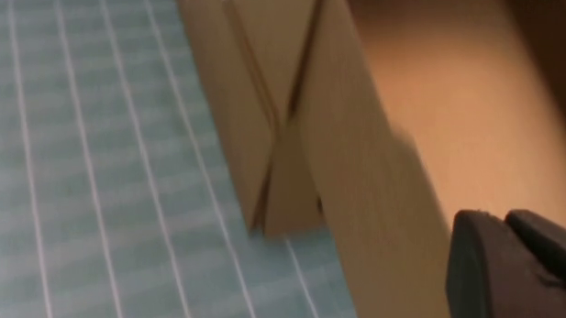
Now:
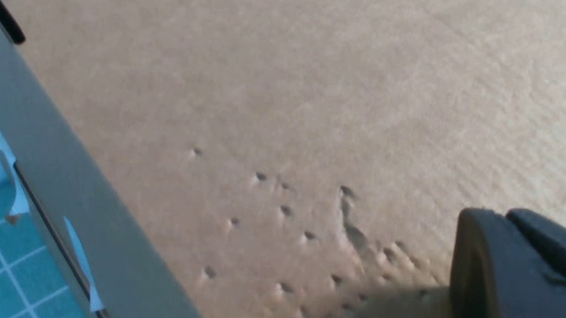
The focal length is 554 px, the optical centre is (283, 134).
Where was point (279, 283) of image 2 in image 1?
out of view
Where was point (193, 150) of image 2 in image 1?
out of view
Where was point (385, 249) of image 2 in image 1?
out of view
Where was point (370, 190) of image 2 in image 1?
out of view
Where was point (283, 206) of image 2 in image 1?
out of view
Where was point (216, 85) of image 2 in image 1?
out of view
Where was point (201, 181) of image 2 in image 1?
out of view
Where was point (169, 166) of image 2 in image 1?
out of view
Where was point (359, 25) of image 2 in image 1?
out of view
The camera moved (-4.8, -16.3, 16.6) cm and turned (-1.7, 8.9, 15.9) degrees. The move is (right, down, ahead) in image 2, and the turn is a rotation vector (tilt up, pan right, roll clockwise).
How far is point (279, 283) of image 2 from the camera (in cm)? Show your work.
Match in image 1: out of view, so can't triangulate
Estimated depth ~ 11.8 cm
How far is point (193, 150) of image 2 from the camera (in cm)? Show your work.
Match in image 1: out of view, so can't triangulate
Estimated depth ~ 13.5 cm
